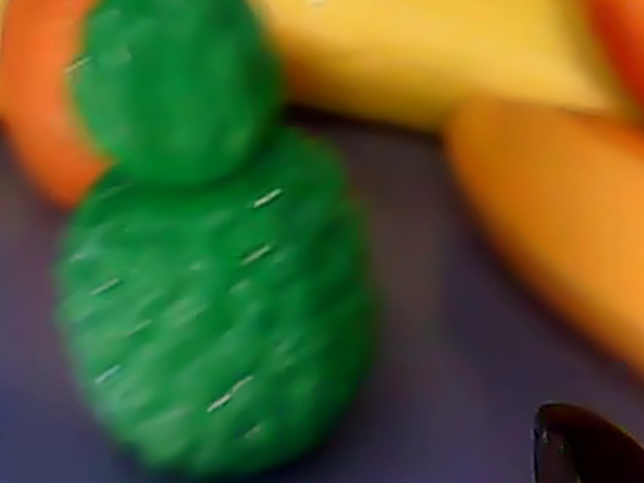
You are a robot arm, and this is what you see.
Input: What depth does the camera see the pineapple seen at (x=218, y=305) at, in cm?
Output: approx. 15 cm
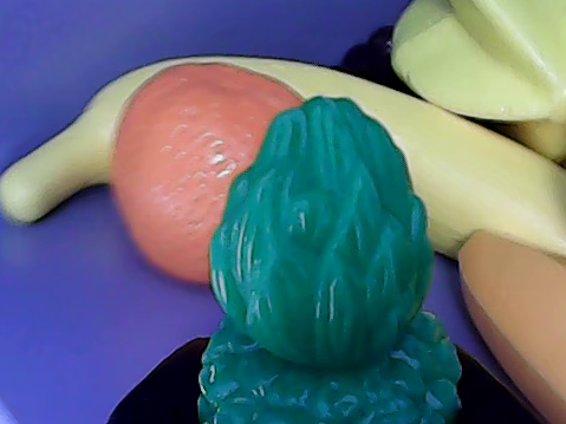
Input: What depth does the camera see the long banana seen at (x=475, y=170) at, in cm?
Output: approx. 19 cm
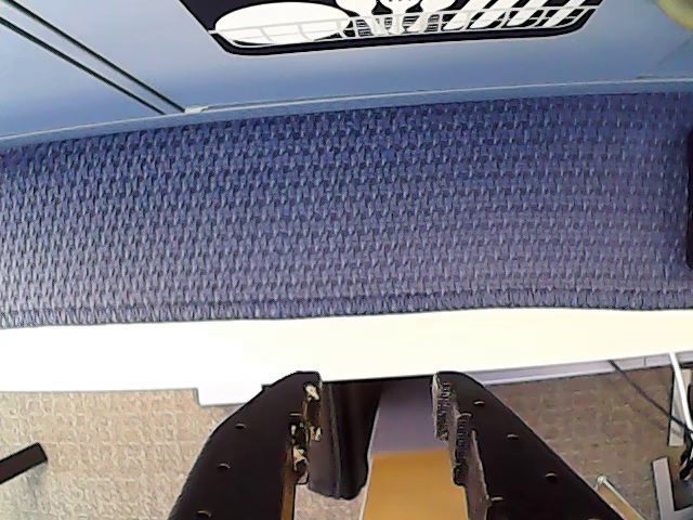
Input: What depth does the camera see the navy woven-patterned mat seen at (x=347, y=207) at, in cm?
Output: approx. 28 cm
